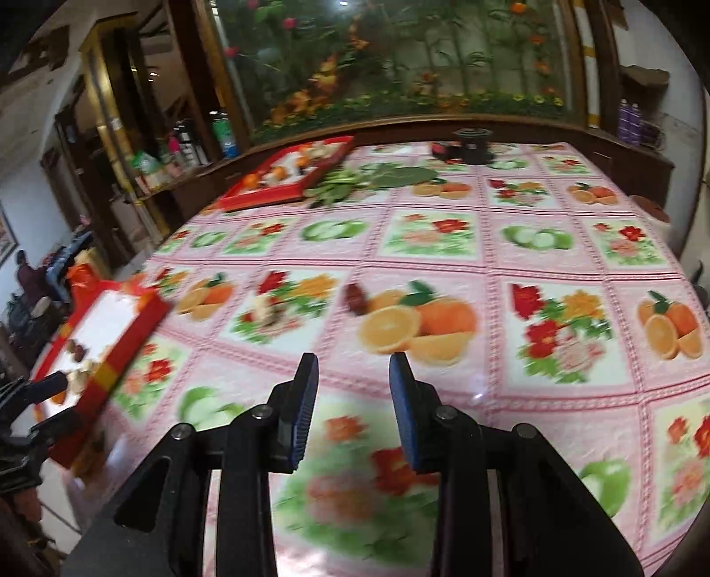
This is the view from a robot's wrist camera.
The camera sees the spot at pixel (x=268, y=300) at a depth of 25.9 centimetres.
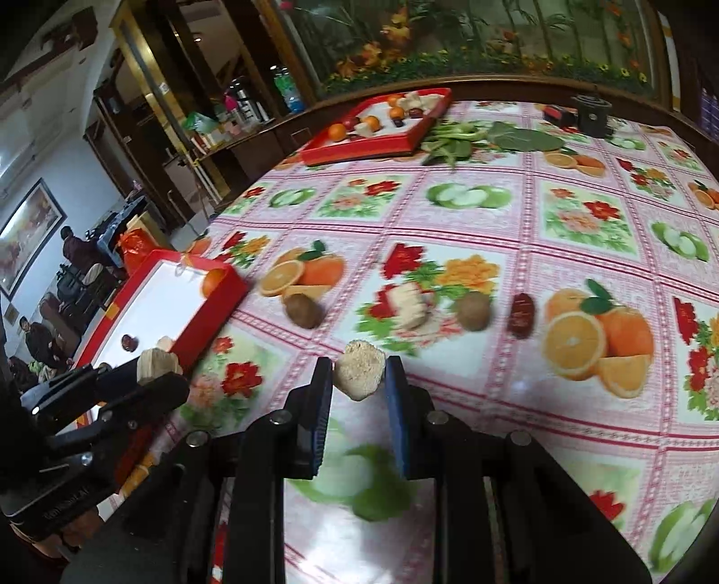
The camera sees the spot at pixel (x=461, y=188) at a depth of 25.0 centimetres.
